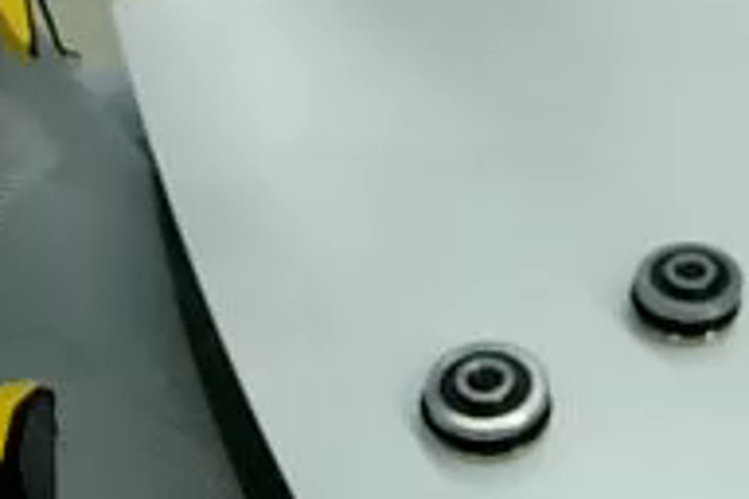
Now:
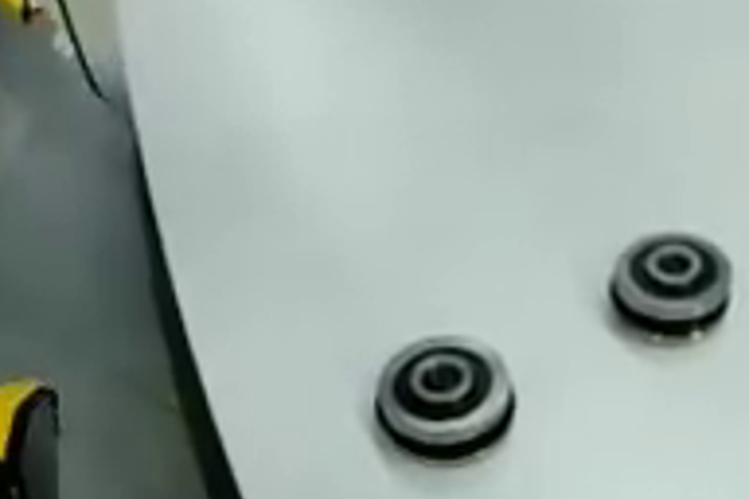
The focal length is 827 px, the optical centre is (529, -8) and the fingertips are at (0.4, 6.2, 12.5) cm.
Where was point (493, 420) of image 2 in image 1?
[532, 418]
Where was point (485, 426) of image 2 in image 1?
[526, 424]
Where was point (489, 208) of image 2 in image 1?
[507, 222]
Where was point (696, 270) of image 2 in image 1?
[710, 277]
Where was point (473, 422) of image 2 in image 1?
[515, 420]
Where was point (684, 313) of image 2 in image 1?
[700, 316]
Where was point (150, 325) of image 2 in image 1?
[174, 341]
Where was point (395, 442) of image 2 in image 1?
[441, 439]
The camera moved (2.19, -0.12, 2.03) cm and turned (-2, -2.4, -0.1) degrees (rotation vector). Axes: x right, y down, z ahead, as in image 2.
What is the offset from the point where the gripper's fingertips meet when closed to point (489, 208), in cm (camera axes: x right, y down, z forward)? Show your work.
Same point in image 1: (507, 222)
Lens distortion: small
Without the rotation = (507, 222) rotated by (2, 2.4, 0.1) degrees = (541, 191)
Parallax in x = 541 - 489 = 52 px
Pixels from centre = 541 - 529 = 12 px
Depth = (focal length × move right - pixels from centre × move ahead) / parallax = (827 × 2.19 - 12 × 2.03) / 52 = (1811.13 - 24.36) / 52 = 1786.77 / 52 = 34.4 cm
Right of the camera ≈ -1.7 cm
Down from the camera ≈ 9.2 cm
From the fingertips = (right, down, depth) - fingertips = (-1.7, 9.2, 34.4) - (0.4, 6.2, 12.5) = (-2.1, 3.0, 21.9) cm
Between the fingers? no
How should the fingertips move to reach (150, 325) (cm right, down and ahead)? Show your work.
Same point in image 1: (174, 341)
Lens distortion: too large to triangulate
Depth ≈ 29.1 cm
Right of the camera ≈ -15.4 cm
Down from the camera ≈ 13.5 cm
From the fingertips = (right, down, depth) - fingertips = (-15.4, 13.5, 29.1) - (0.4, 6.2, 12.5) = (-15.8, 7.3, 16.6) cm
Between the fingers? no
